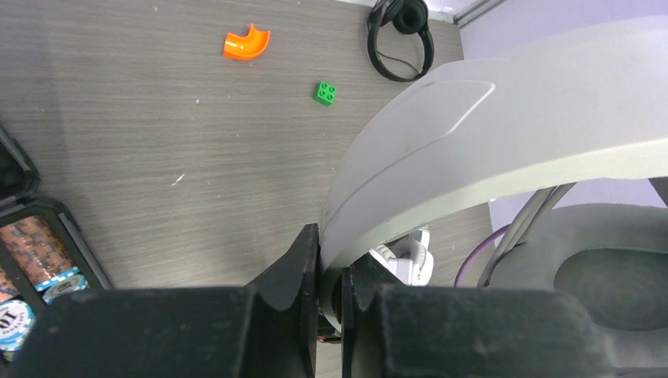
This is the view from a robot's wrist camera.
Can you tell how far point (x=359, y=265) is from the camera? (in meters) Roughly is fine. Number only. 0.10
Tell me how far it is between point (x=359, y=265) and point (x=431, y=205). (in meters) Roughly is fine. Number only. 0.03
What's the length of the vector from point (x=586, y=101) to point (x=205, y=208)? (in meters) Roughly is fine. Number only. 0.50
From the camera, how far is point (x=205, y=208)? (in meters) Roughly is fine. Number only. 0.50
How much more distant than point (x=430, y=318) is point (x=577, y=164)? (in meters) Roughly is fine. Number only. 0.03
